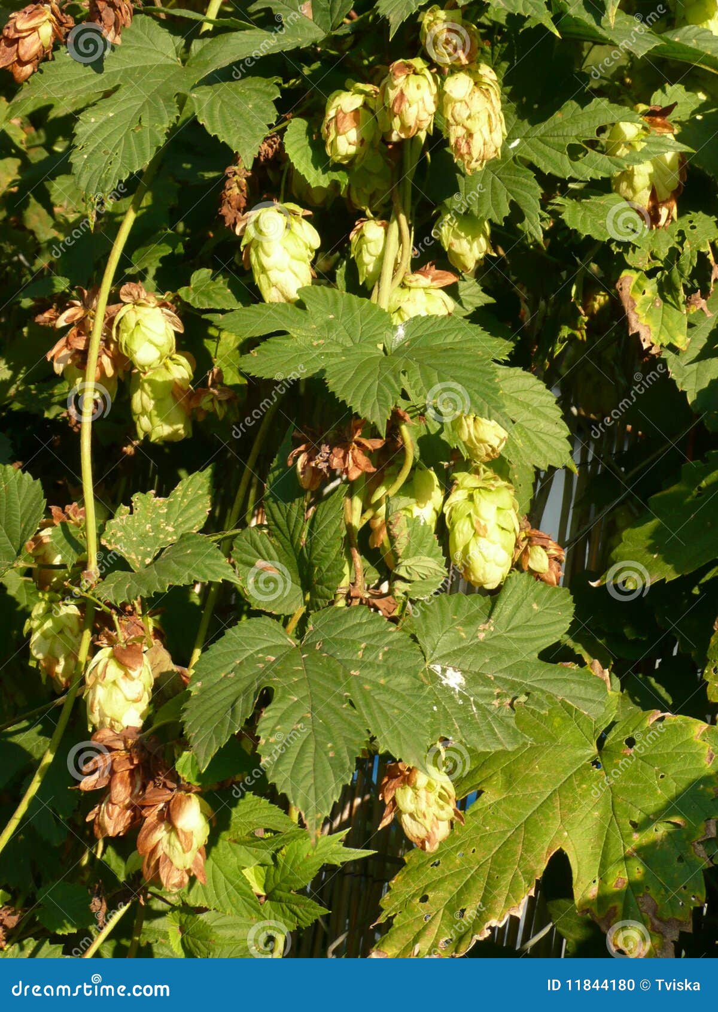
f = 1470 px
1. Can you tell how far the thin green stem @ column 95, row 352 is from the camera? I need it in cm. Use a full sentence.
By my estimate, the thin green stem @ column 95, row 352 is 50.1 cm from the camera.
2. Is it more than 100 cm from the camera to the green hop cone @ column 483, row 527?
No.
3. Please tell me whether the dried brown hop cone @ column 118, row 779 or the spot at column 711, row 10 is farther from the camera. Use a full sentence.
Given the dried brown hop cone @ column 118, row 779 and the spot at column 711, row 10, the farther one from the lens is the spot at column 711, row 10.
